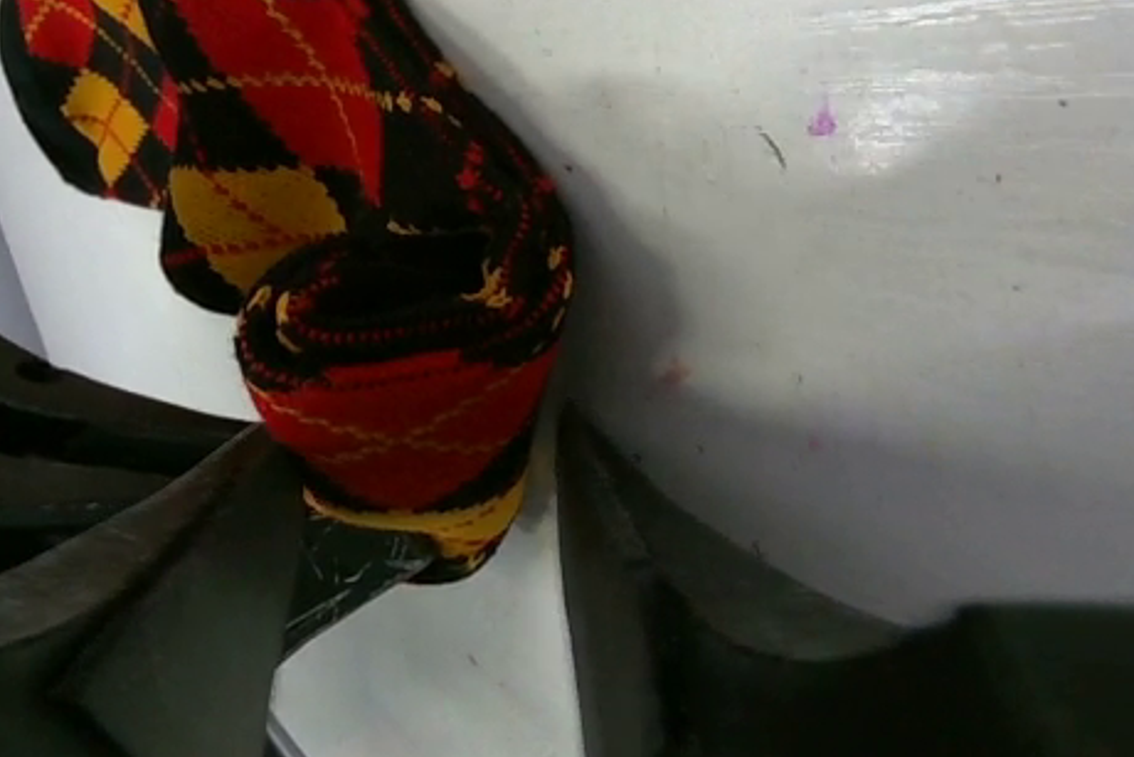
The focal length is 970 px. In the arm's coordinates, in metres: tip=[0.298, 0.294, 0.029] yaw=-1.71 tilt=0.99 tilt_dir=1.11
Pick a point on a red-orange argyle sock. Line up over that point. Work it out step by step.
Red-orange argyle sock: pixel (215, 53)
Where the gripper would land: (428, 438)
Error right in the image ≈ -0.053 m
Error up in the image ≈ 0.046 m
Image right, in the arm's axes = (cos(yaw), sin(yaw)) = (cos(-1.71), sin(-1.71)) = (-0.139, -0.990)
Image up, in the arm's axes = (-sin(yaw), cos(yaw)) = (0.990, -0.139)
Move = error right × image right + error up × image up = -0.053 × (-0.139, -0.990) + 0.046 × (0.990, -0.139) = (0.053, 0.046) m
Target = tip + move = (0.298, 0.294) + (0.053, 0.046) = (0.351, 0.340) m
Distance to move = √(0.053² + 0.046²) = 0.070 m
Lined up already (within 0.02 m)? 0.070 ≥ 0.02, so no
